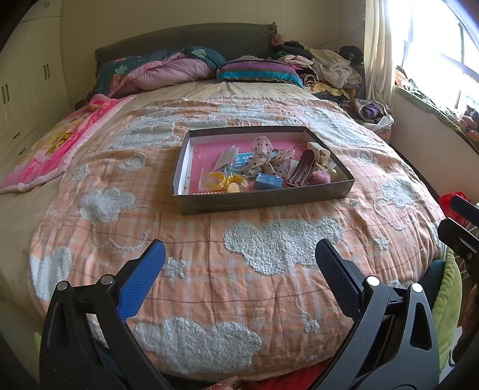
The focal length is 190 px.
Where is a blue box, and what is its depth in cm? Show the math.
Location: (265, 182)
Opposite edges: (254, 181), (282, 181)
Span in the image = 282 - 254 = 28 px
Actual span ≈ 4.4 cm
Distance = focal length · actual span / span in the image = 190 · 4.4 / 28 = 29.9 cm
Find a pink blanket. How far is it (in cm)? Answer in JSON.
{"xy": [102, 107], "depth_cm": 70.2}
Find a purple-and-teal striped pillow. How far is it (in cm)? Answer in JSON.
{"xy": [258, 69], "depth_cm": 106.6}
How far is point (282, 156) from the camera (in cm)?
33.8
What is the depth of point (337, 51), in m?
1.487
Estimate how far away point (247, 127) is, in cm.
42.6
